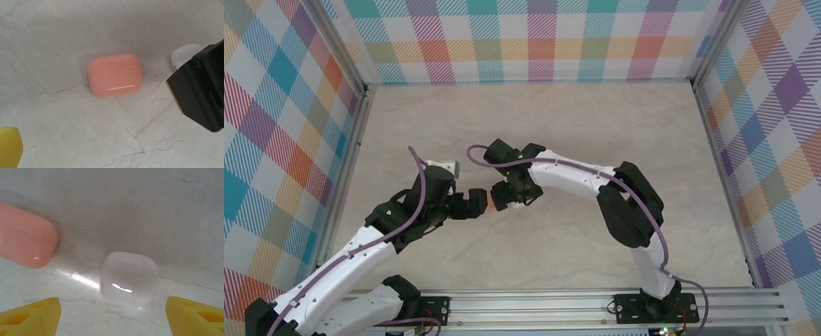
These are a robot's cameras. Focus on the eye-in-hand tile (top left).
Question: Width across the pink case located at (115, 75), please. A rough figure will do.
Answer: 6 cm

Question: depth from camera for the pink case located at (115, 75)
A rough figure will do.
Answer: 23 cm

